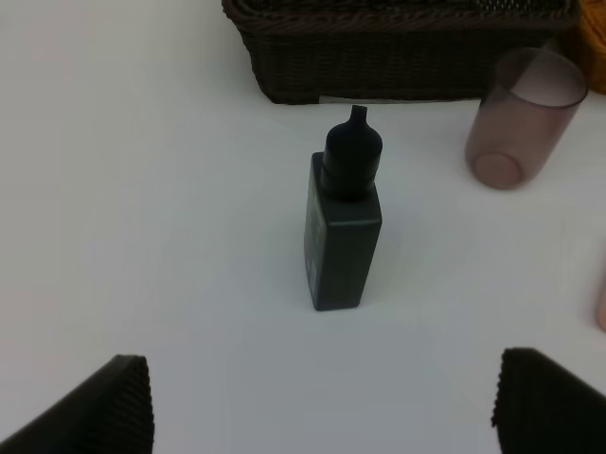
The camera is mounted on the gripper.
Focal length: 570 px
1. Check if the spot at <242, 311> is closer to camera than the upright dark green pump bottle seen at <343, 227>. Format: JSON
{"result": false}
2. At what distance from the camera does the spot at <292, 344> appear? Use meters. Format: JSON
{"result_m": 0.395}
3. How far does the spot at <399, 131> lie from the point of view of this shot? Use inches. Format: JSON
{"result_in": 21.0}
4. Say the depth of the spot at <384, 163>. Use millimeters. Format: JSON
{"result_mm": 507}
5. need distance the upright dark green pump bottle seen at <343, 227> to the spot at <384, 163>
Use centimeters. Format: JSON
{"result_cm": 19.2}
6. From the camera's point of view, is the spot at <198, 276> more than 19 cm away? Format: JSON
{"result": true}
